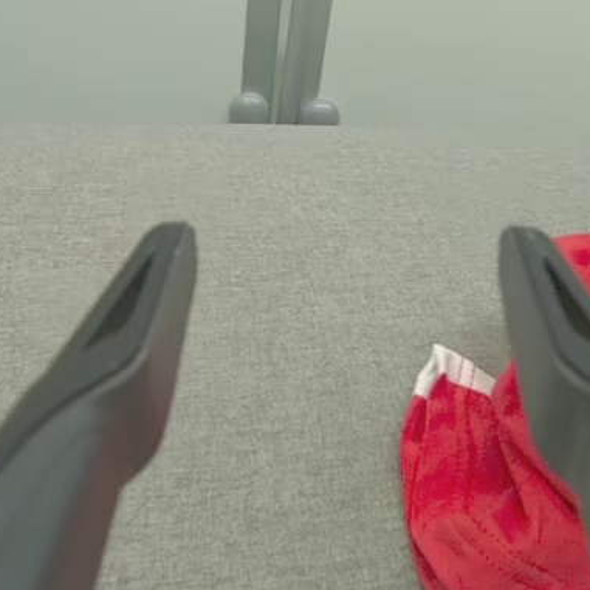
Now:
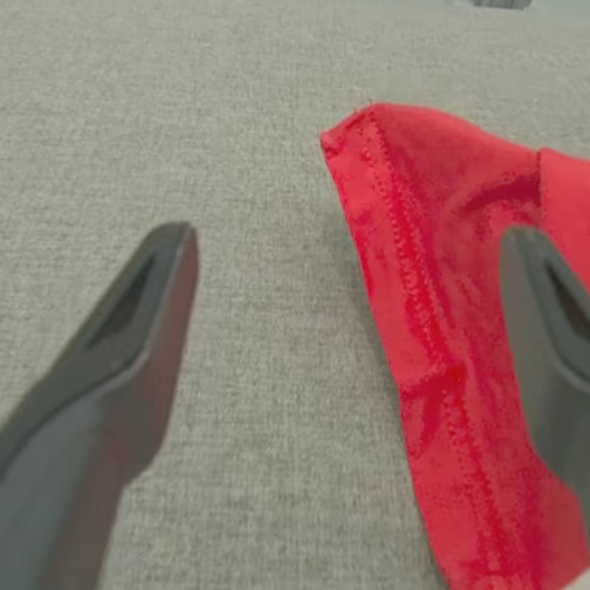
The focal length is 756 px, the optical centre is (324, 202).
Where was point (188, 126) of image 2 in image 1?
out of view
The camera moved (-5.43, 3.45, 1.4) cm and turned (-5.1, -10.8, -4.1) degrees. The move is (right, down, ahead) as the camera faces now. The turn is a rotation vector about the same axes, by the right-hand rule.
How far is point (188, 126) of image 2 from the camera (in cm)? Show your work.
Match in image 1: out of view, so can't triangulate
Depth ≈ 28.5 cm
